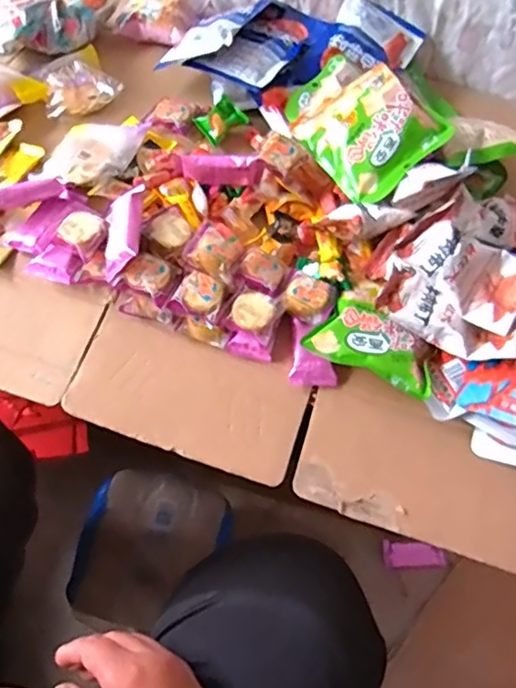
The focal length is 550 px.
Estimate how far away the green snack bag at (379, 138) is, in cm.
62.7
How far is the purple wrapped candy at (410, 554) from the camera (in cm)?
91.4
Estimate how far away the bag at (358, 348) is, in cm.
52.1
